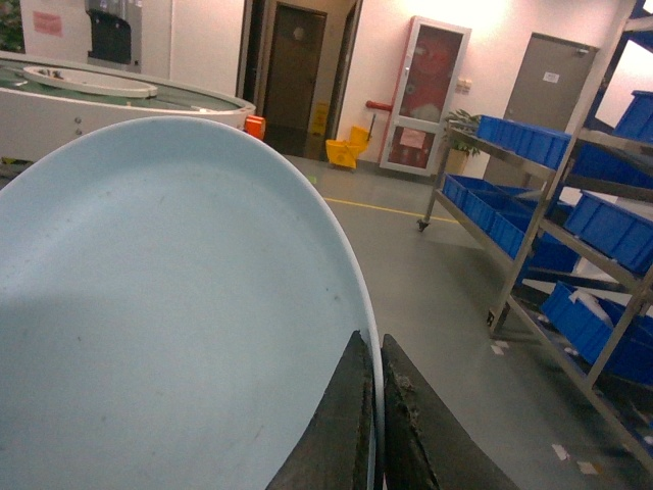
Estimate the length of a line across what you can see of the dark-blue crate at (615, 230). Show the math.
Actual size ≈ 17.6 cm
Opposite edges: (603, 252), (627, 210)
Size in pixels = √((627 - 603)² + (252 - 210)²) = 48 px
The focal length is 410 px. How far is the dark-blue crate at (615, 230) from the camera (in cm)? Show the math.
Distance = focal length × actual size / size in pixels = 410 × 17.6 / 48 = 150.3 cm
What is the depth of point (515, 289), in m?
2.074
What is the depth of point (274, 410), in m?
0.112
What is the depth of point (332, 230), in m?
0.106
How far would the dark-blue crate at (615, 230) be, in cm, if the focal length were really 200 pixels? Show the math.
Distance = focal length × actual size / size in pixels = 200 × 17.6 / 48 = 73.3 cm
